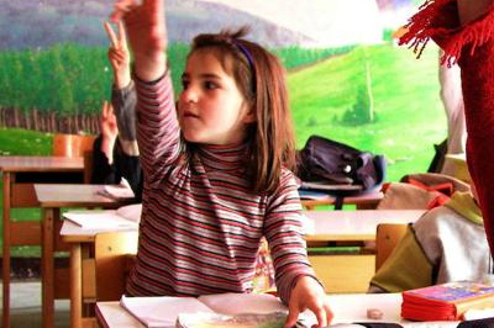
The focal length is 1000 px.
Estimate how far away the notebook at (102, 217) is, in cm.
331.7
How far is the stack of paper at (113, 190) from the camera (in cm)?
408.6
